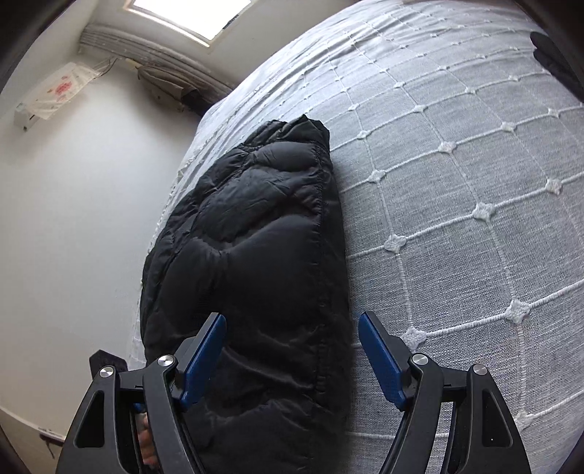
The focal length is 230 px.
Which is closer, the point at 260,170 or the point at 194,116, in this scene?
the point at 260,170

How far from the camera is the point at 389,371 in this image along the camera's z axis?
75mm

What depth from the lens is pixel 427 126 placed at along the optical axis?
0.213 m

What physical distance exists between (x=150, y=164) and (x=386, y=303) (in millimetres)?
2105

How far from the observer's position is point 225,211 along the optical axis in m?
0.218

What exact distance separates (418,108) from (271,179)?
231 mm

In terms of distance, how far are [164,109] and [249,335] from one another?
2.715 m

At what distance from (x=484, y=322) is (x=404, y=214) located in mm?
131

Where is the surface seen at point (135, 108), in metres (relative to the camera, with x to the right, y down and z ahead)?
(-1.618, -1.498, 1.476)

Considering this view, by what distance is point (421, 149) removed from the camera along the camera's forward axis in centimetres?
21.2

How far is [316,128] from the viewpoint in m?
0.253

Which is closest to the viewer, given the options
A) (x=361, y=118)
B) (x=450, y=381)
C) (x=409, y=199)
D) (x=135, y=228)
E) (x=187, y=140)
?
(x=450, y=381)

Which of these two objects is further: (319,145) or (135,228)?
(135,228)

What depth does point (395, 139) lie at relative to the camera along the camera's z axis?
240 mm

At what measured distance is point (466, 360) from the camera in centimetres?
12.7

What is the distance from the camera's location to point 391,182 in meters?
0.230

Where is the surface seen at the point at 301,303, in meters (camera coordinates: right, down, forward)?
(0.004, 0.035, 0.168)

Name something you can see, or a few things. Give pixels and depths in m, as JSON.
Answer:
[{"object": "bed", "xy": [456, 182], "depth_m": 0.176}, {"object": "jacket", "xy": [255, 263], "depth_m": 0.178}]
